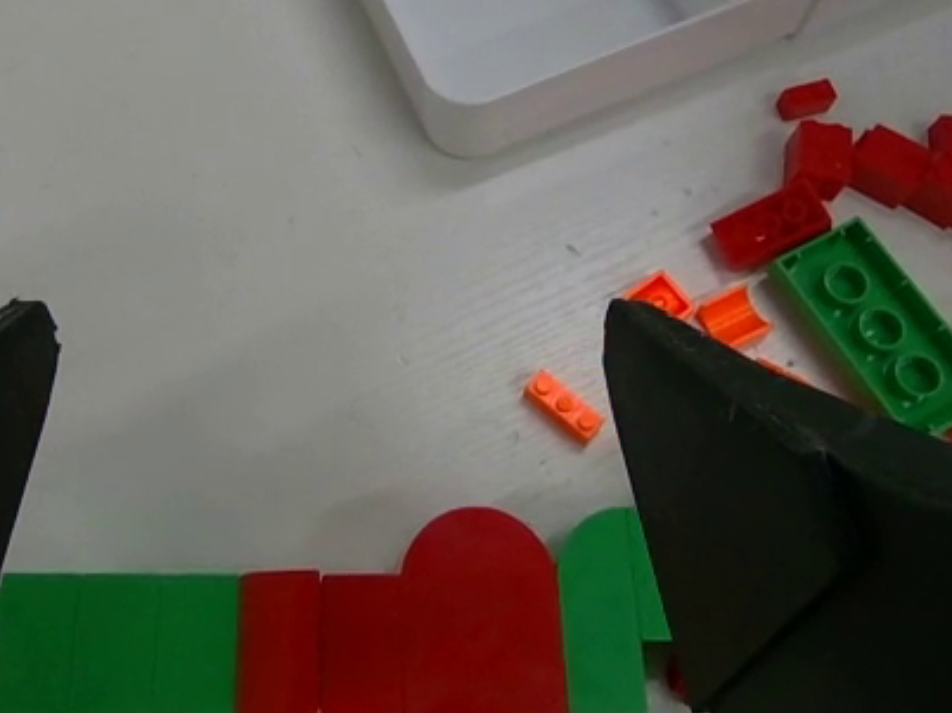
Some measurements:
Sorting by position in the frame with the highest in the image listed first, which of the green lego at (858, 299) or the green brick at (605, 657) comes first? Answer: the green lego
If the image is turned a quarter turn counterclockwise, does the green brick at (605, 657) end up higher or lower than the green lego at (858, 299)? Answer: lower
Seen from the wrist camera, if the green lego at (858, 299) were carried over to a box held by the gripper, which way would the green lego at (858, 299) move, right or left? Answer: left
